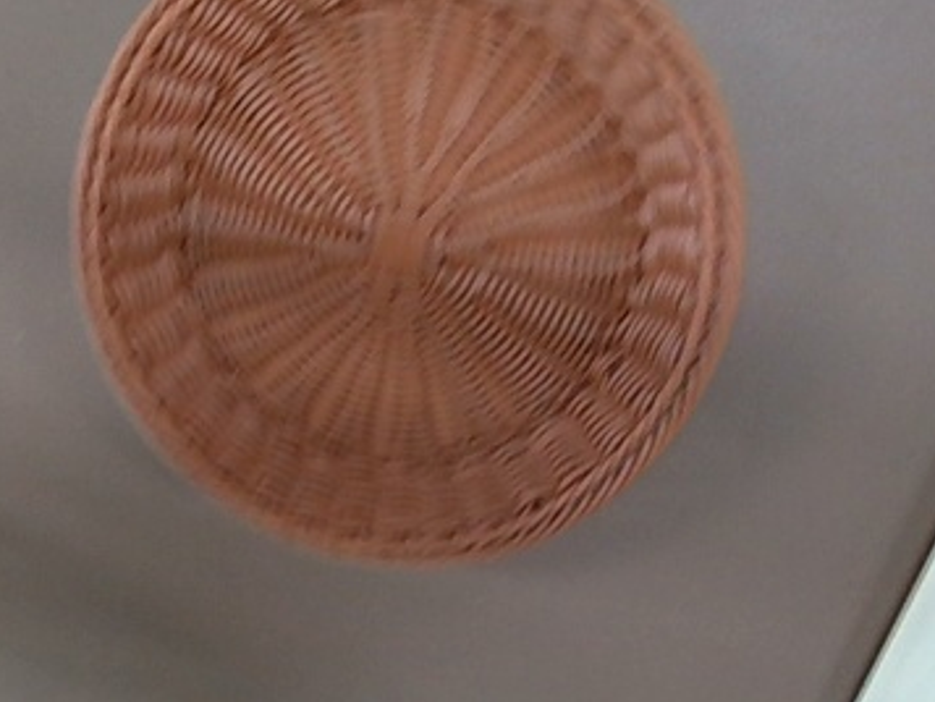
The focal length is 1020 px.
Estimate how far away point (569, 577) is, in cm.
54.0
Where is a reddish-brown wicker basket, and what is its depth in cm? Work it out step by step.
Pixel: (409, 231)
Edges: (79, 222), (742, 222)
Apparent span = 742 - 79 = 663 px
True span ≈ 28.8 cm
Distance = focal length * true span / apparent span = 1020 * 28.8 / 663 = 44.3 cm
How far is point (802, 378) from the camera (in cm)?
48.5
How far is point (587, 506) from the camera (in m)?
0.463
